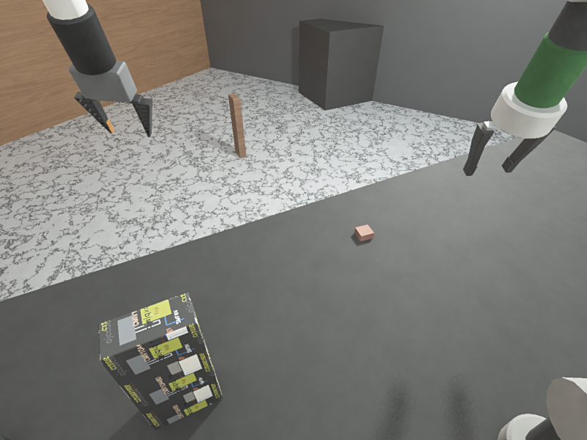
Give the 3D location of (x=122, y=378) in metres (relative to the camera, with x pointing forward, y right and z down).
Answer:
(0.327, -0.171, 0.158)

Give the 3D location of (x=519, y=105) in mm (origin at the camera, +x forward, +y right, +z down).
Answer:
(399, 274, -139)

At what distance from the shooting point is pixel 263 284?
59.8 centimetres

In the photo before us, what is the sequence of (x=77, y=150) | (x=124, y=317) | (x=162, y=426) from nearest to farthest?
(x=124, y=317) → (x=162, y=426) → (x=77, y=150)

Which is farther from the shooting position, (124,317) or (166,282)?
(166,282)

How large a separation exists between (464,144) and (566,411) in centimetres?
255.6

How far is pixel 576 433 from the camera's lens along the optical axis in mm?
296

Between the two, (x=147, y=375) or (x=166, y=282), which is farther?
(x=166, y=282)

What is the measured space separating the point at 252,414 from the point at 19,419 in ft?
1.001

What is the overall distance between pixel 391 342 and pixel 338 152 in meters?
2.019

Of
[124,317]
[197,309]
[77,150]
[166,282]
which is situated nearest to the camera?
[124,317]

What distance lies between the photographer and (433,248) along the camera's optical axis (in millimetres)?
666

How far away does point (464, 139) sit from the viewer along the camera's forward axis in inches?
100.94

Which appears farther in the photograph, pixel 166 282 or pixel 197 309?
pixel 166 282

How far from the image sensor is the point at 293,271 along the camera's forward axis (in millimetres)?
620

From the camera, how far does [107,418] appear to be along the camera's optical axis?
0.430 meters

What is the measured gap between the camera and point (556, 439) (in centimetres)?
33.2

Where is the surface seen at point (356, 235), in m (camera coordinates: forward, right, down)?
(0.696, 0.133, 0.032)

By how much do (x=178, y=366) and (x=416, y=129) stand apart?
9.047 feet

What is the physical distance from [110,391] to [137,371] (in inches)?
7.06

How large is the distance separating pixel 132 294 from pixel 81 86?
34.9cm

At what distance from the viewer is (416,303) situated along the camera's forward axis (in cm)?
56.6

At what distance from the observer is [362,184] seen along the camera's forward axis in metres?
2.095
